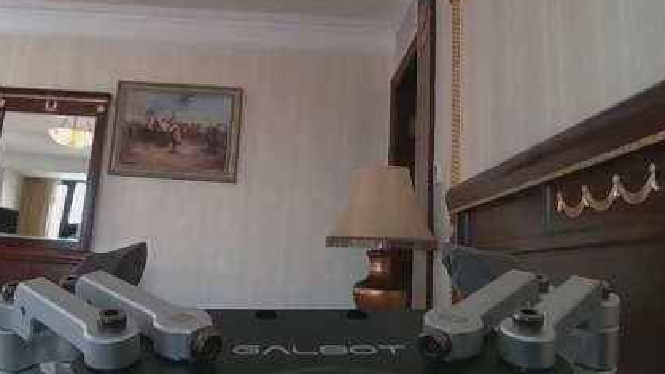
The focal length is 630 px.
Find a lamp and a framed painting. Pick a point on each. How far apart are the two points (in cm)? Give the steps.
Lamp: pixel (381, 220), depth ~ 234.2 cm
Framed painting: pixel (175, 131), depth ~ 388.5 cm
Offset in the image plane ~ 103.4 cm
Depth offset = 388.5 - 234.2 = 154.3 cm
Distance = sqrt(offset in the image plane**2 + depth offset**2) = sqrt(103.4**2 + 154.3**2) = 185.7 cm
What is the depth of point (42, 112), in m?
3.906
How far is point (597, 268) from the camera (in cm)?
107.4
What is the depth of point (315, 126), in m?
3.873
